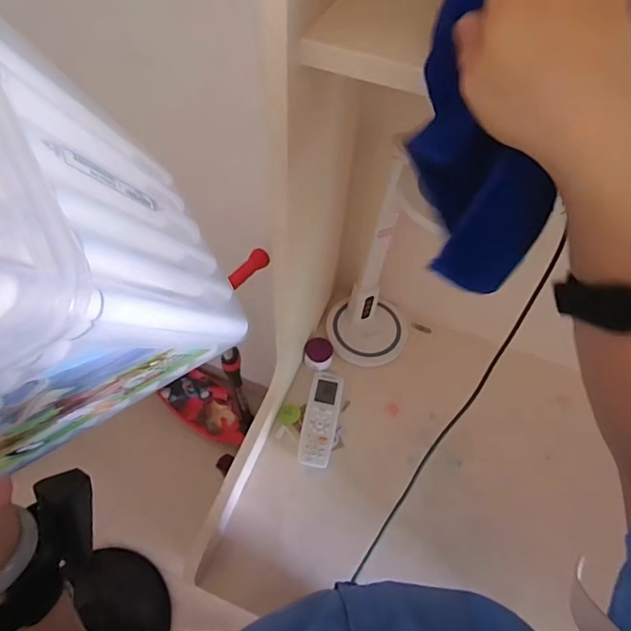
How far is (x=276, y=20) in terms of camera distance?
28.1cm

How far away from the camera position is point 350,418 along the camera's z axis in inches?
28.17

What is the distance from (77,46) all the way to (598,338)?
2.430 ft

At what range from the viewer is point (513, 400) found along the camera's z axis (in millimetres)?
716

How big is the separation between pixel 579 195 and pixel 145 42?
0.693 metres

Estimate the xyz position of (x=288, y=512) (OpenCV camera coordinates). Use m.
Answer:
(-0.038, 0.278, 0.626)

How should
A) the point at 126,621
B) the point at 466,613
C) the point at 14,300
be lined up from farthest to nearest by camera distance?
the point at 126,621, the point at 466,613, the point at 14,300

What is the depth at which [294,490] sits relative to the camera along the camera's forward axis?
64.4 centimetres

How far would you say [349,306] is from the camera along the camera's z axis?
2.615 ft

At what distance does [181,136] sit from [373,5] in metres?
0.442

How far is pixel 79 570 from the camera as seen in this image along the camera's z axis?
1248 mm

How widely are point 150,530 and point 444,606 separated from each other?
113.8 cm

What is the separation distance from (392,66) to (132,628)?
141.7 cm

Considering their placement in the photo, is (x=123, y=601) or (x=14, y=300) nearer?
(x=14, y=300)

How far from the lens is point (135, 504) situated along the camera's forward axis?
1214 mm

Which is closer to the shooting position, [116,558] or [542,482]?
[542,482]

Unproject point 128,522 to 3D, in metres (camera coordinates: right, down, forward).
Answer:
(-0.501, 0.556, 1.190)

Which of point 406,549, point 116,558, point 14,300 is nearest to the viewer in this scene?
point 14,300

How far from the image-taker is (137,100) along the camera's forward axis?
688mm

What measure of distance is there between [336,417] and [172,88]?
0.581 metres

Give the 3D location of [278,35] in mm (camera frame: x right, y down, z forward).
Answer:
(-24, -182, 288)

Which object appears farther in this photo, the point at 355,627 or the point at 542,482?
the point at 542,482

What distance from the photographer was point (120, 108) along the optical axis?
0.677 m
